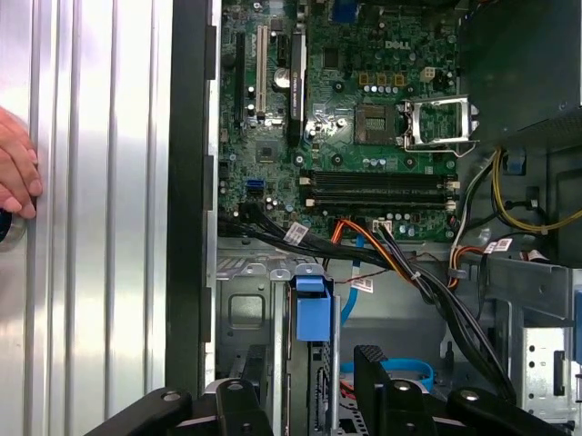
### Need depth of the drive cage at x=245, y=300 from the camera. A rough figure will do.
37 centimeters

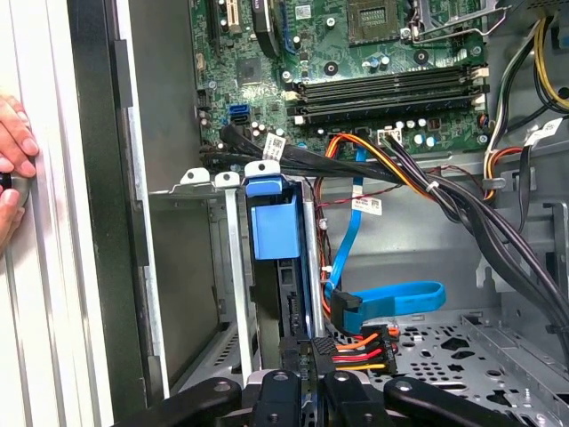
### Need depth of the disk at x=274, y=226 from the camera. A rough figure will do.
17 centimeters

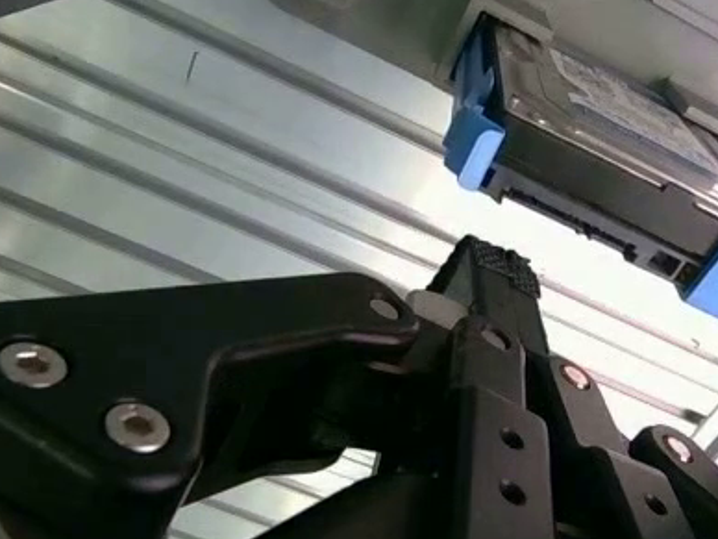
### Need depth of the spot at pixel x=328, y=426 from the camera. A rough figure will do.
11 centimeters

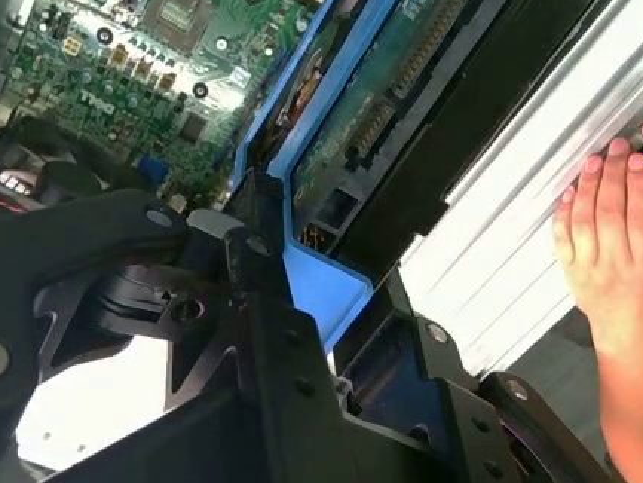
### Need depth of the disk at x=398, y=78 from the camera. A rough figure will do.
12 centimeters

